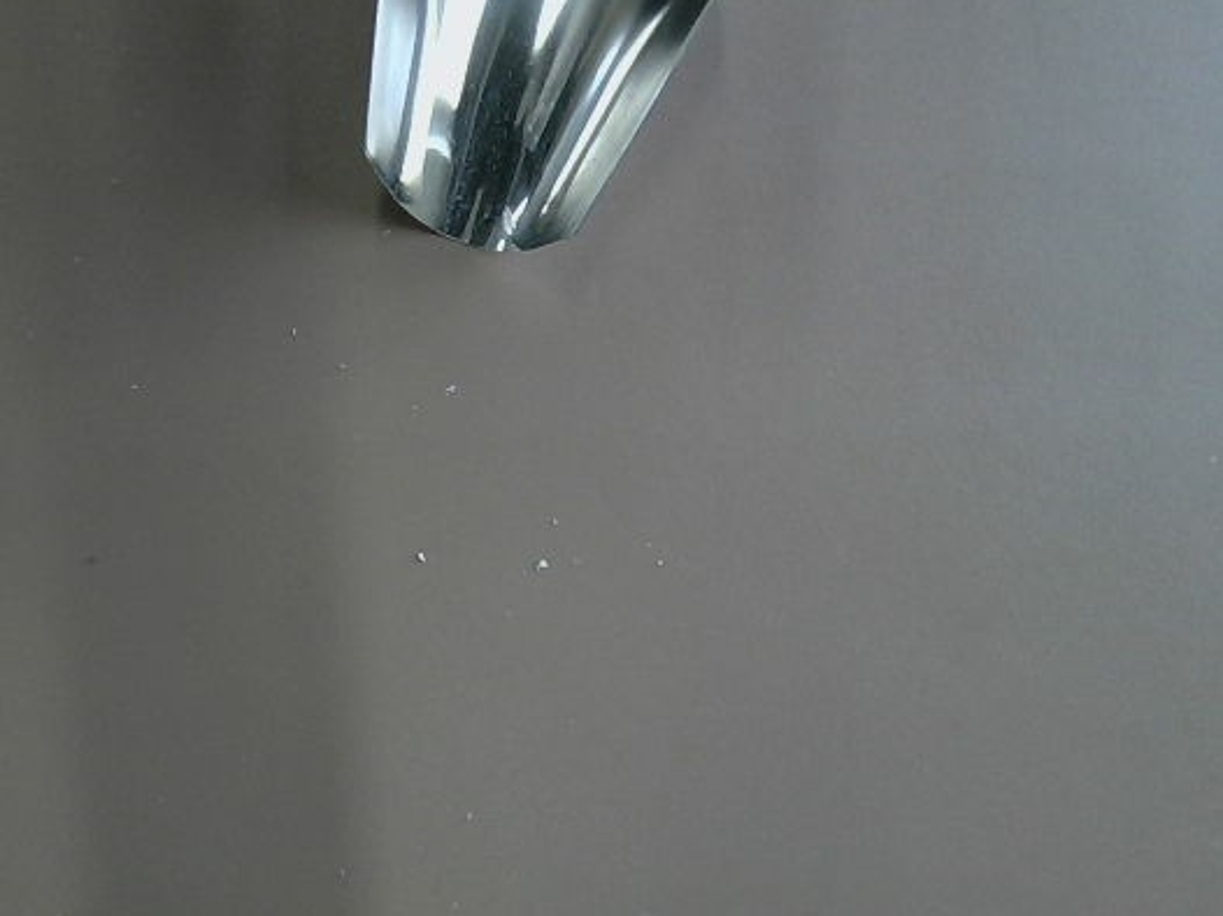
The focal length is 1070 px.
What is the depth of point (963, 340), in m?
0.343
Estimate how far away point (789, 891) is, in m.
0.356
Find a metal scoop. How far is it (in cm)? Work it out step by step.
Location: (538, 8)
Opposite edges: (374, 42), (671, 69)
Span in pixels = √((671 - 374)² + (69 - 42)²) = 298 px
Real span ≈ 8.4 cm
Depth = focal length × real span / span in pixels = 1070 × 8.4 / 298 = 30.2 cm
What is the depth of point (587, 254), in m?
0.340
